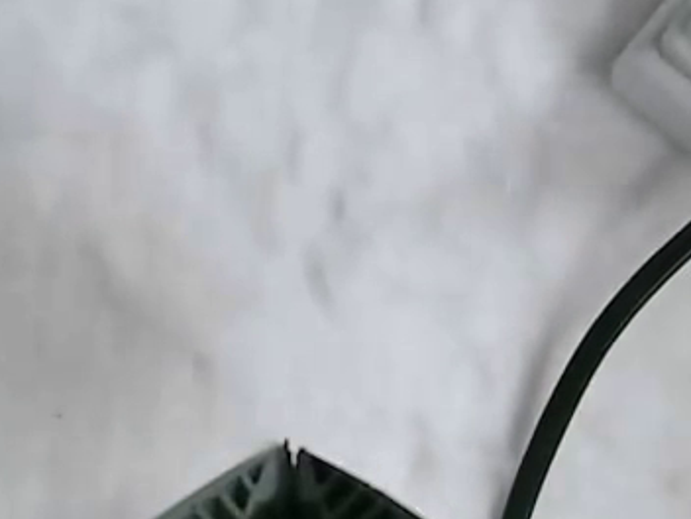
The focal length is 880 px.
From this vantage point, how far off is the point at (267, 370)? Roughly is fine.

0.17 meters

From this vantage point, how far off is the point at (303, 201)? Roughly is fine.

0.17 meters

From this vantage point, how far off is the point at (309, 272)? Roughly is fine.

0.17 meters

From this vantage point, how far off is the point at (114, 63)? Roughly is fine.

0.17 meters

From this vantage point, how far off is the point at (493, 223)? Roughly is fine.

0.16 meters

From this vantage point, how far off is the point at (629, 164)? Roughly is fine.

0.16 meters

